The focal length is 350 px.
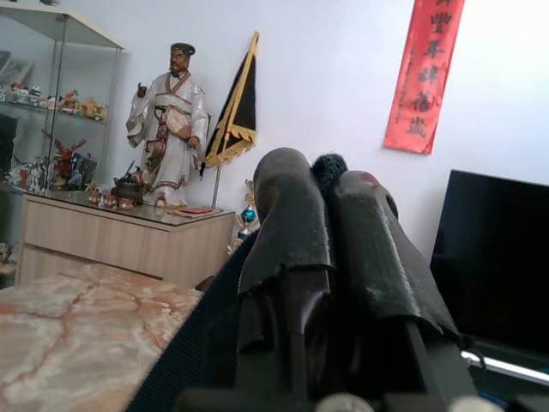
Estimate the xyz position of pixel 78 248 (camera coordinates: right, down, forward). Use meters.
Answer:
(-0.601, 0.145, 1.045)

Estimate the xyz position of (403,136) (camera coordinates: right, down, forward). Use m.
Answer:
(0.572, -0.292, 1.556)

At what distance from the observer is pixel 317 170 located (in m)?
0.091

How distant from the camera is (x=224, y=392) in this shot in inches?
2.21

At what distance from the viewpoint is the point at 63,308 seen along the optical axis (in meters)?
0.710

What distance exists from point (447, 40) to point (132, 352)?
1665 millimetres

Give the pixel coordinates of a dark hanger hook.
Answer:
[328,167]

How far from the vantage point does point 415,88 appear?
1.542m

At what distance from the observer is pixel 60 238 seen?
1059 mm

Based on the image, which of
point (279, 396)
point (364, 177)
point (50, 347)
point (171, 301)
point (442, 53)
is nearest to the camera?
point (279, 396)

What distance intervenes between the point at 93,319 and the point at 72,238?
1.531 ft

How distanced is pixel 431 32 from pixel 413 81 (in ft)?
0.737

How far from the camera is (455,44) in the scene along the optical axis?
1.511 meters

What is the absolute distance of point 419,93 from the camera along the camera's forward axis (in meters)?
1.539

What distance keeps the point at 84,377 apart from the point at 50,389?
0.045 meters

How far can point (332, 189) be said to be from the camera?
8.2 cm

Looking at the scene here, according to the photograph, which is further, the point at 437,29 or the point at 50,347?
the point at 437,29

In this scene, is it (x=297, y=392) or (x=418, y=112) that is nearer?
(x=297, y=392)
